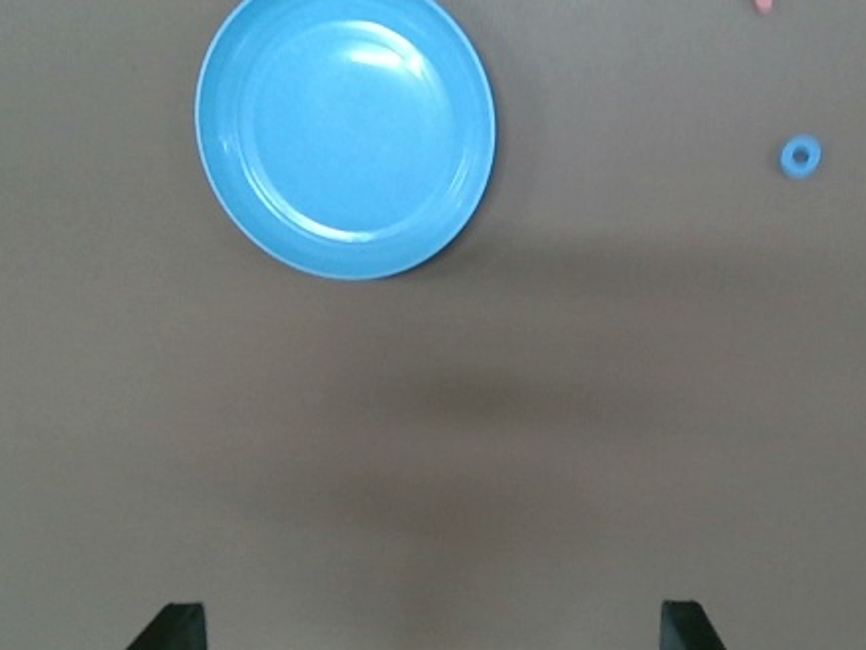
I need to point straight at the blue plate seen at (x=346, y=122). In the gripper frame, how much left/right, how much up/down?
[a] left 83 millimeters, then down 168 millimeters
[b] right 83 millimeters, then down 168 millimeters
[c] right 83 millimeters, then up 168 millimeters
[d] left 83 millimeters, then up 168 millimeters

d

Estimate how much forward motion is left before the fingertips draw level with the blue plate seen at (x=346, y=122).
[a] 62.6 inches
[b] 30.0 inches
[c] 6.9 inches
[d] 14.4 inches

d

